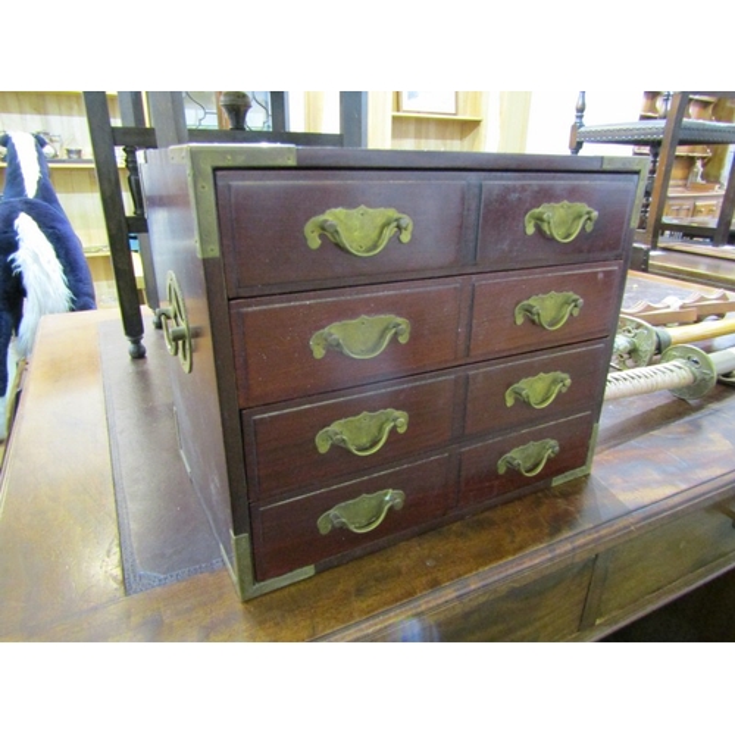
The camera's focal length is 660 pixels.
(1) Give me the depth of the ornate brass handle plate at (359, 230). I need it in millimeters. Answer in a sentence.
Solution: The ornate brass handle plate at (359, 230) has a depth from the camera of 495 mm.
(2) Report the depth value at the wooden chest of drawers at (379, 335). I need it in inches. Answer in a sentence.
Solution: From where the picture was taken, the wooden chest of drawers at (379, 335) is about 21.2 in away.
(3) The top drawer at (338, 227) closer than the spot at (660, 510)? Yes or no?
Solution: yes
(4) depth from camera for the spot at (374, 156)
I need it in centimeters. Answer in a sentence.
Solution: Relative to the camera, the spot at (374, 156) sits at a depth of 47.9 cm.
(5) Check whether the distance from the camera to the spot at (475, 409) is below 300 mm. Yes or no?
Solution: no
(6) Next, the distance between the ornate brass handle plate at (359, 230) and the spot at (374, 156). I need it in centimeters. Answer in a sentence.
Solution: Taking depth into account, the ornate brass handle plate at (359, 230) and the spot at (374, 156) are 5.4 cm apart.
